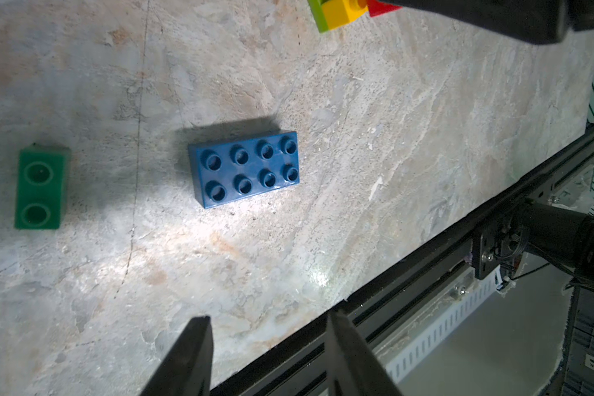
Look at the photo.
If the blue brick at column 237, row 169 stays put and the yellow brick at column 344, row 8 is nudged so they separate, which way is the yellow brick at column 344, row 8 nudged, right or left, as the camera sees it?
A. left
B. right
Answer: B
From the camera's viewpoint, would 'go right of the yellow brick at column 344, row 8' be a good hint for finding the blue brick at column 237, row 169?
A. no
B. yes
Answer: A
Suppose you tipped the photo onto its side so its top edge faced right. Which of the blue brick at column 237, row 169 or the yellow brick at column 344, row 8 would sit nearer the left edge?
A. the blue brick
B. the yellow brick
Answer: A
